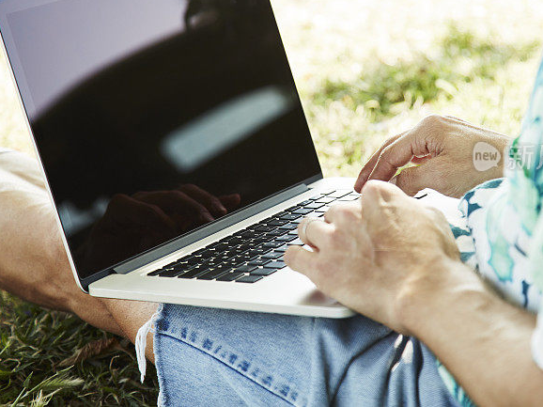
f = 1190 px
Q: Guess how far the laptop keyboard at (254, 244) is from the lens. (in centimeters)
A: 106.8 centimeters
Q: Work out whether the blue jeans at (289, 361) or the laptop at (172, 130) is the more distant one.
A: The laptop
